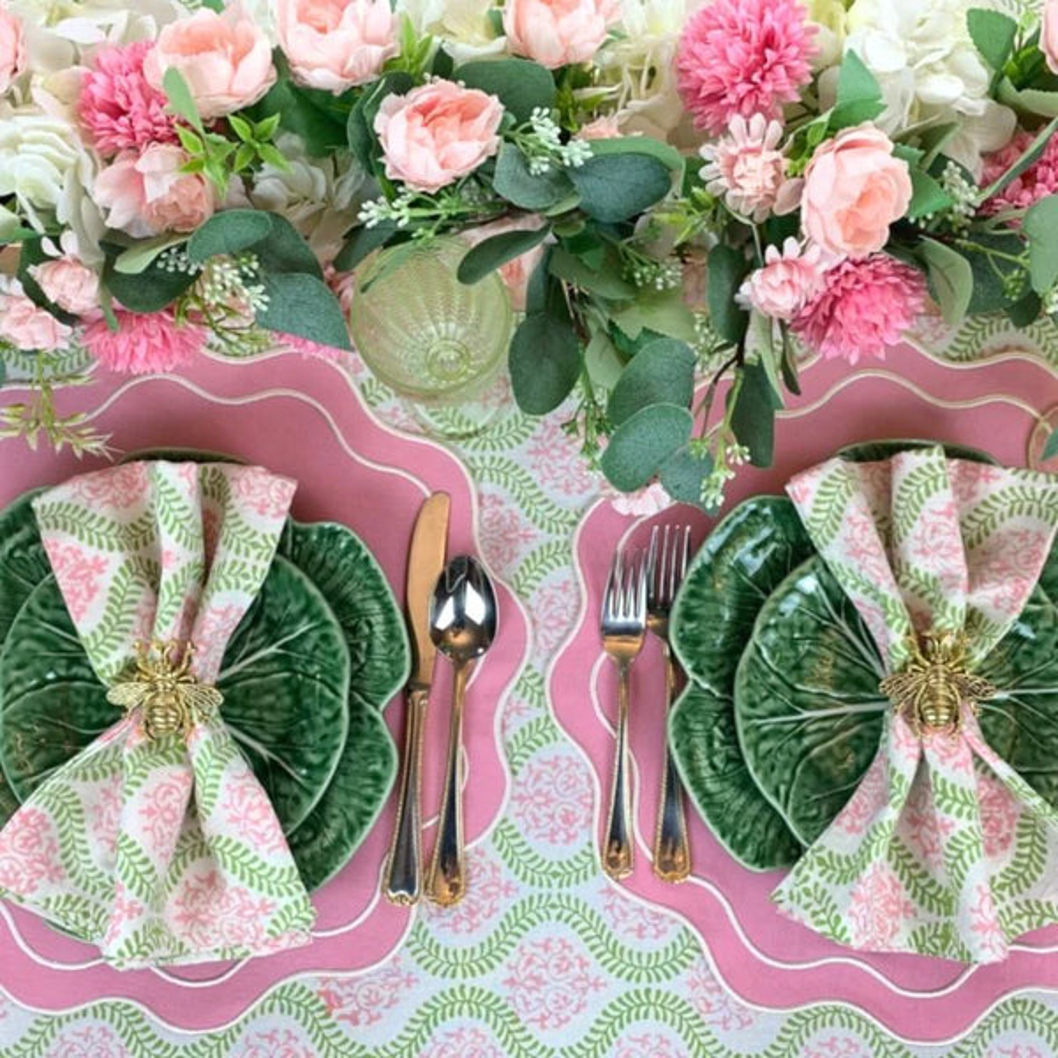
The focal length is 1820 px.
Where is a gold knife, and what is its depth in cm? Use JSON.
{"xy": [418, 697], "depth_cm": 109.0}
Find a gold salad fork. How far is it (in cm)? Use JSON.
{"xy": [658, 610], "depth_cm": 109.1}
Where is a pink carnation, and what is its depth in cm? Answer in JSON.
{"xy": [863, 307], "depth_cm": 91.9}
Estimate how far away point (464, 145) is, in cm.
87.5
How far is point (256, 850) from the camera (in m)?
1.034
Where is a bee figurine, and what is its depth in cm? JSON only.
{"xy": [164, 690], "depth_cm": 104.1}
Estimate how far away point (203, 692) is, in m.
1.046
